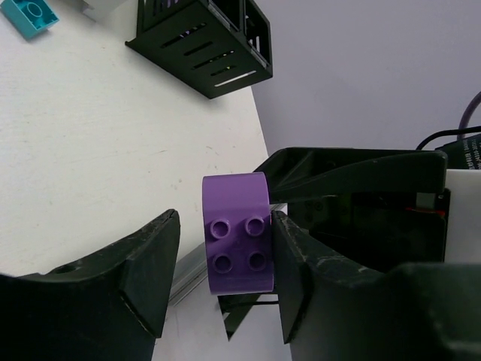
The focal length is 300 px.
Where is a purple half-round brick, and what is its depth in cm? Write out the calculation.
Pixel: (236, 232)
Edge pixels: (234, 174), (242, 293)
Apparent size = sqrt((242 - 234)^2 + (293 - 174)^2) = 119 px
Physical size: about 5.9 cm
Depth = focal length * physical size / apparent size = 300 * 5.9 / 119 = 14.9 cm
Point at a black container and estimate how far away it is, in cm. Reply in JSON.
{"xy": [203, 45], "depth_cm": 40.1}
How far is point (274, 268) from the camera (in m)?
0.14
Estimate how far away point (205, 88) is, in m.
0.51
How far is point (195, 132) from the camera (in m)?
0.50
